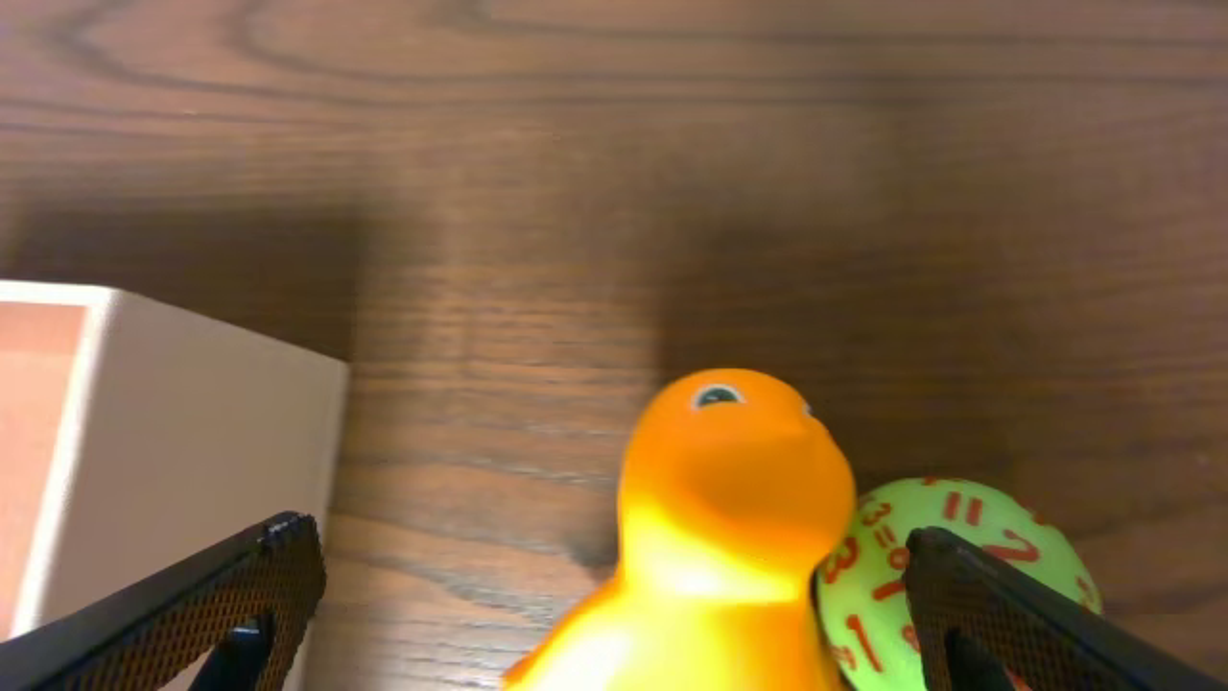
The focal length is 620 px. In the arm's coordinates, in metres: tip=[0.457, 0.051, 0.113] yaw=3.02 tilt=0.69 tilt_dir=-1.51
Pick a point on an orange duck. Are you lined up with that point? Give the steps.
Orange duck: at (720, 519)
Where the gripper would land, going straight down: (645, 545)
Gap right in the picture ≈ 0.019 m
Gap up in the picture ≈ 0.006 m
Picture right, in the arm's axes = (cos(yaw), sin(yaw)) = (cos(3.02), sin(3.02)) = (-0.993, 0.121)
Picture up, in the arm's axes = (-sin(yaw), cos(yaw)) = (-0.121, -0.993)
Move = gap right · picture right + gap up · picture up = 0.019 · (-0.993, 0.121) + 0.006 · (-0.121, -0.993) = (-0.020, -0.004) m
Goal = tip + move = (0.457, 0.051) + (-0.020, -0.004) = (0.437, 0.047) m
Length of the move = √((-0.020)² + (-0.004)²) = 0.02040 m
Lined up (within 0.02 m)? 0.02040 ≥ 0.02, so no
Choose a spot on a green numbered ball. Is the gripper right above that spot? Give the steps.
Green numbered ball: at (935, 503)
Where the gripper would land, going straight down: (645, 545)
Gap right in the picture ≈ 0.072 m
Gap up in the picture ≈ 0.011 m
Picture right, in the arm's axes = (cos(yaw), sin(yaw)) = (cos(3.02), sin(3.02)) = (-0.993, 0.121)
Picture up, in the arm's axes = (-sin(yaw), cos(yaw)) = (-0.121, -0.993)
Move = gap right · picture right + gap up · picture up = 0.072 · (-0.993, 0.121) + 0.011 · (-0.121, -0.993) = (-0.073, -0.002) m
Goal = tip + move = (0.457, 0.051) + (-0.073, -0.002) = (0.384, 0.049) m
Length of the move = √((-0.073)² + (-0.002)²) = 0.073 m
Lined up (within 0.02 m)? 0.073 ≥ 0.02, so no
